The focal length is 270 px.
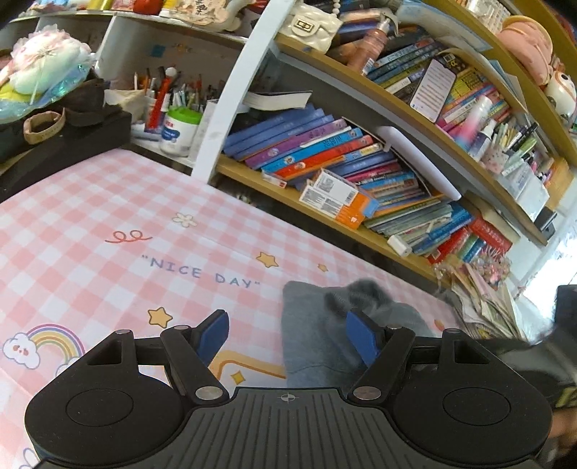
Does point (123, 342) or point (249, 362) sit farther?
point (249, 362)

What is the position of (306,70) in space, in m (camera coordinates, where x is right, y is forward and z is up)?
(0.039, 0.505, 0.395)

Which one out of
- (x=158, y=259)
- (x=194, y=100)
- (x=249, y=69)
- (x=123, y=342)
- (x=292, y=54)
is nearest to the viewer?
(x=123, y=342)

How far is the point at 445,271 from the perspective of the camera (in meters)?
0.63

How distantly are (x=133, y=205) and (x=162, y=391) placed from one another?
371 mm

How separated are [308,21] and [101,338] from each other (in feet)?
1.83

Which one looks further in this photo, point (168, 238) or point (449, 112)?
point (449, 112)

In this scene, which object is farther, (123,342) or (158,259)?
(158,259)

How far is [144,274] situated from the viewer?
0.27m

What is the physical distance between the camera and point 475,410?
0.04 m

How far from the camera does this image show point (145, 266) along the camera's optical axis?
28.0 cm

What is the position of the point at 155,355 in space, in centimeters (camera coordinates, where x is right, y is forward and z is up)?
(-4.7, 8.1, -3.7)

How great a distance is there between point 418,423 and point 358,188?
1.813 feet

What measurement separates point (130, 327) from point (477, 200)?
840mm

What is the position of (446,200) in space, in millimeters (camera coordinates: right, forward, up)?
(399, 593, 123)

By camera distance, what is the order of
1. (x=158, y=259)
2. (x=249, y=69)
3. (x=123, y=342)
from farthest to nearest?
(x=249, y=69) > (x=158, y=259) > (x=123, y=342)

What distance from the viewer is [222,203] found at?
1.579 feet

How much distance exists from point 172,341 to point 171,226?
1.021 feet

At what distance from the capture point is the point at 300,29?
36.8 cm

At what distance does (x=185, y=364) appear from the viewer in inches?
2.78

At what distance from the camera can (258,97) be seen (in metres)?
0.46

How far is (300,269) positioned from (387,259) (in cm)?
33.2

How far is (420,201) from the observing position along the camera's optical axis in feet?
1.91
